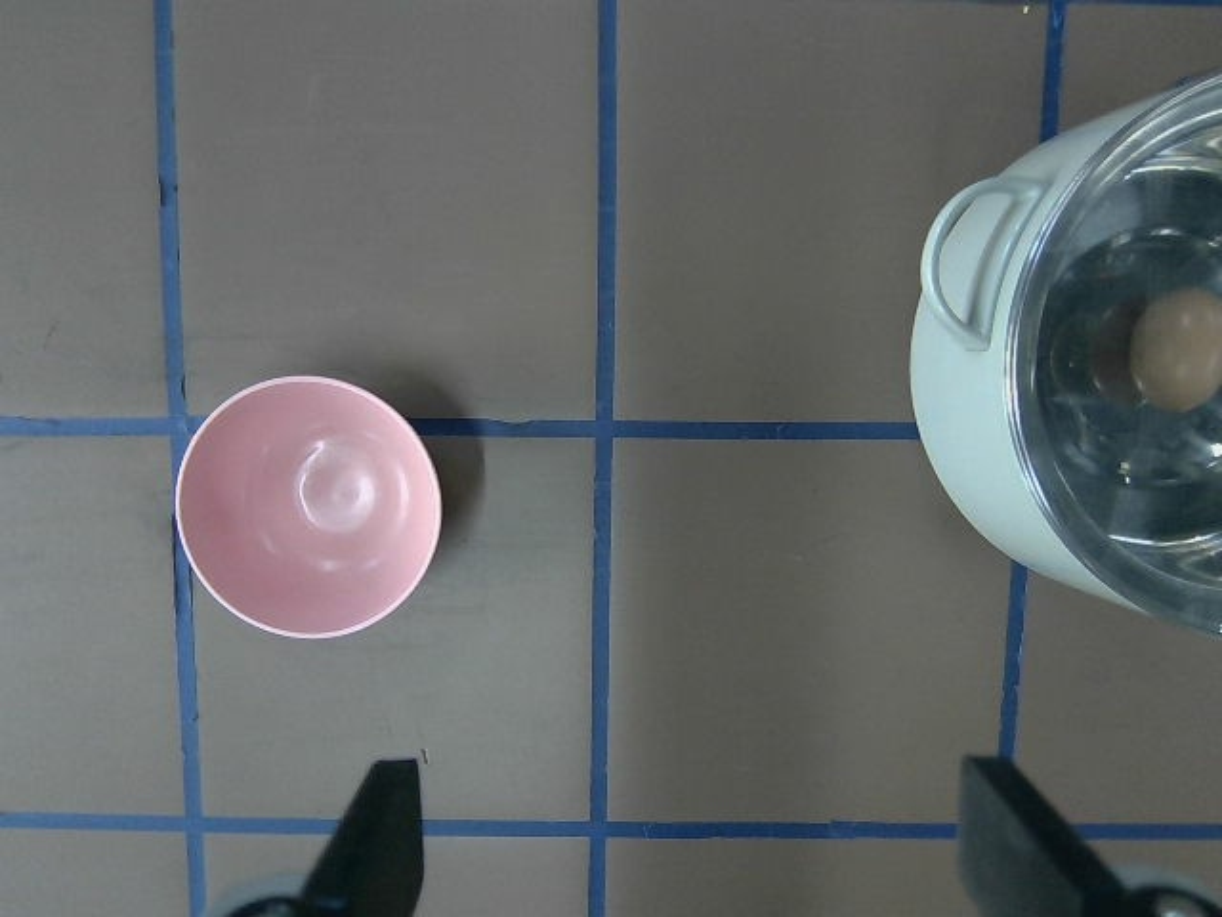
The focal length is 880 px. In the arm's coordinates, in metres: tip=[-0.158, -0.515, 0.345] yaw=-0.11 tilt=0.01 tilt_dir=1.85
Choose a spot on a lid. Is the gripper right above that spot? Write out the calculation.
Lid: at (1114, 354)
Going straight down, the gripper lands at: (641, 504)
Gap right in the image ~ 0.244 m
Gap up in the image ~ 0.082 m
Image right, in the arm's axes = (cos(yaw), sin(yaw)) = (cos(-0.11), sin(-0.11)) = (0.994, -0.110)
Image up, in the arm's axes = (-sin(yaw), cos(yaw)) = (0.110, 0.994)
Move = gap right * image right + gap up * image up = 0.244 * (0.994, -0.110) + 0.082 * (0.110, 0.994) = (0.252, 0.055) m
New position = tip + move = (-0.158, -0.515) + (0.252, 0.055) = (0.094, -0.460) m
Distance to move = sqrt(0.252**2 + 0.055**2) = 0.258 m
Lined up (within 0.02 m)? 0.258 >= 0.02, so no
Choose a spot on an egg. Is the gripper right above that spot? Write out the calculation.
Egg: at (1177, 333)
Going straight down, the gripper lands at: (641, 504)
Gap right in the image ~ 0.260 m
Gap up in the image ~ 0.092 m
Image right, in the arm's axes = (cos(yaw), sin(yaw)) = (cos(-0.11), sin(-0.11)) = (0.994, -0.110)
Image up, in the arm's axes = (-sin(yaw), cos(yaw)) = (0.110, 0.994)
Move = gap right * image right + gap up * image up = 0.260 * (0.994, -0.110) + 0.092 * (0.110, 0.994) = (0.269, 0.063) m
New position = tip + move = (-0.158, -0.515) + (0.269, 0.063) = (0.111, -0.452) m
Distance to move = sqrt(0.269**2 + 0.063**2) = 0.276 m
Lined up (within 0.02 m)? 0.276 >= 0.02, so no
